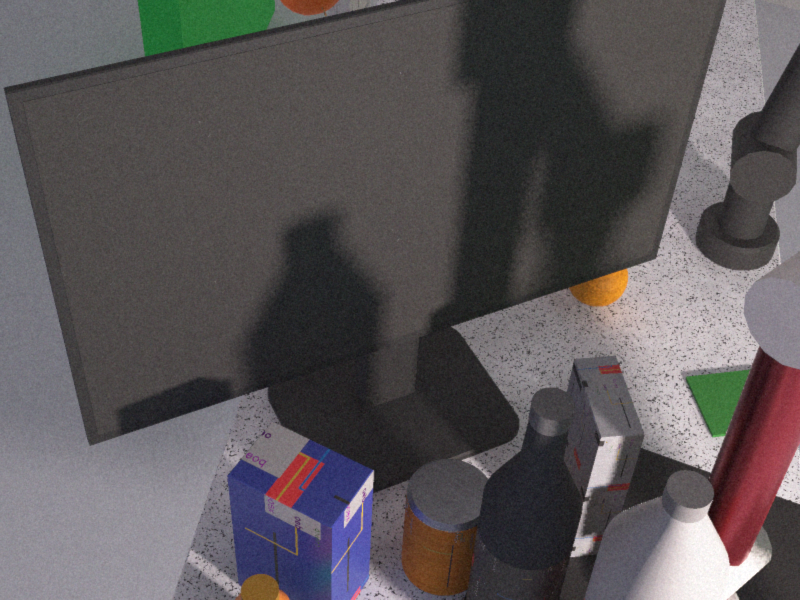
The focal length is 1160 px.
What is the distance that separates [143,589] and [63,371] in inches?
21.09

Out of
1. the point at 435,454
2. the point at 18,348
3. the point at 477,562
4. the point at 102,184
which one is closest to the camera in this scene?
the point at 102,184

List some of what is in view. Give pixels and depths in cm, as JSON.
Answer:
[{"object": "box", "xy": [600, 445], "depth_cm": 94.8}, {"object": "bottle", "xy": [529, 512], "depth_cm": 84.8}]

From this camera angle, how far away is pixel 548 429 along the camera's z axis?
0.799 metres

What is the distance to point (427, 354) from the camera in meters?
1.223

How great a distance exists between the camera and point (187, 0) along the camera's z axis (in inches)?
96.66

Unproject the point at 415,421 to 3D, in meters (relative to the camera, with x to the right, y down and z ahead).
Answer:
(0.015, 0.121, 1.159)

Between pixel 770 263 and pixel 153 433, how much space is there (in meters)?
1.273

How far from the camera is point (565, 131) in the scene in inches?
39.69

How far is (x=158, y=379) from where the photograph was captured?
38.81 inches

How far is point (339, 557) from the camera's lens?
93.3 centimetres

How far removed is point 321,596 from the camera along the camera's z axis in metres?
0.965

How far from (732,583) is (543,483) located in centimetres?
20.0

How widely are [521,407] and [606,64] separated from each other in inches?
14.90

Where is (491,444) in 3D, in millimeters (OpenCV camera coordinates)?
(90, 142, 1144)

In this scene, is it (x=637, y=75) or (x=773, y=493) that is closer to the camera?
(x=773, y=493)

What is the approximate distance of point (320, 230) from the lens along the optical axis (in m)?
0.954

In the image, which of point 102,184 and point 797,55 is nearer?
point 102,184
